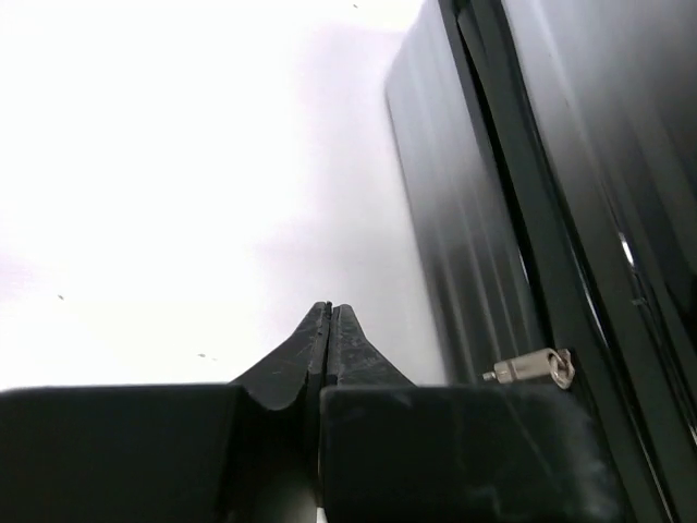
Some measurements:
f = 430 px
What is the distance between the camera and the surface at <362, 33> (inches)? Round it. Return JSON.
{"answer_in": 15}

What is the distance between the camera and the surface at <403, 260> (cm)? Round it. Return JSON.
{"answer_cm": 31}

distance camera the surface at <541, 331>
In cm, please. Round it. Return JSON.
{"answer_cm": 17}

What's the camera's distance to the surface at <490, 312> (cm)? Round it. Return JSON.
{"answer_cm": 22}

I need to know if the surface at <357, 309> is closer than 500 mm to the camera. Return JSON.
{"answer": true}

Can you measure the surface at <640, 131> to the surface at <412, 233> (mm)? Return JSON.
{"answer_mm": 195}

